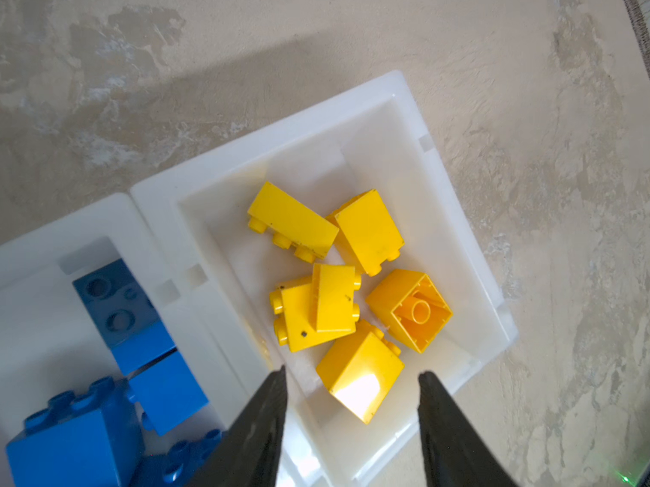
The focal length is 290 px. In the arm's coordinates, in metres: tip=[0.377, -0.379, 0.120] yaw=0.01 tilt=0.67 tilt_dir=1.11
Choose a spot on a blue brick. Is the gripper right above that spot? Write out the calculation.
Blue brick: pixel (167, 391)
Going straight down, the gripper lands at: (311, 341)
Error right in the image ≈ -0.070 m
Error up in the image ≈ -0.020 m
Image right, in the arm's axes = (cos(yaw), sin(yaw)) = (cos(0.01), sin(0.01)) = (1.000, 0.010)
Image up, in the arm's axes = (-sin(yaw), cos(yaw)) = (-0.010, 1.000)
Move = error right · image right + error up · image up = -0.070 · (1.000, 0.010) + (-0.020) · (-0.010, 1.000) = (-0.070, -0.021) m
Target = tip + move = (0.377, -0.379) + (-0.070, -0.021) = (0.307, -0.400) m
Distance to move = √((-0.070)² + (-0.021)²) = 0.073 m
Lined up (within 0.02 m)? 0.073 ≥ 0.02, so no
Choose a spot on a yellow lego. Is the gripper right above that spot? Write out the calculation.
Yellow lego: pixel (278, 213)
Going straight down, the gripper lands at: (311, 341)
Error right in the image ≈ -0.019 m
Error up in the image ≈ 0.065 m
Image right, in the arm's axes = (cos(yaw), sin(yaw)) = (cos(0.01), sin(0.01)) = (1.000, 0.010)
Image up, in the arm's axes = (-sin(yaw), cos(yaw)) = (-0.010, 1.000)
Move = error right · image right + error up · image up = -0.019 · (1.000, 0.010) + 0.065 · (-0.010, 1.000) = (-0.020, 0.065) m
Target = tip + move = (0.377, -0.379) + (-0.020, 0.065) = (0.357, -0.314) m
Distance to move = √((-0.020)² + 0.065²) = 0.068 m
Lined up (within 0.02 m)? 0.068 ≥ 0.02, so no
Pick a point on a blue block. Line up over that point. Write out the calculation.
Blue block: pixel (78, 448)
Going straight down, the gripper lands at: (311, 341)
Error right in the image ≈ -0.097 m
Error up in the image ≈ -0.032 m
Image right, in the arm's axes = (cos(yaw), sin(yaw)) = (cos(0.01), sin(0.01)) = (1.000, 0.010)
Image up, in the arm's axes = (-sin(yaw), cos(yaw)) = (-0.010, 1.000)
Move = error right · image right + error up · image up = -0.097 · (1.000, 0.010) + (-0.032) · (-0.010, 1.000) = (-0.097, -0.033) m
Target = tip + move = (0.377, -0.379) + (-0.097, -0.033) = (0.280, -0.412) m
Distance to move = √((-0.097)² + (-0.033)²) = 0.102 m
Lined up already (within 0.02 m)? 0.102 ≥ 0.02, so no
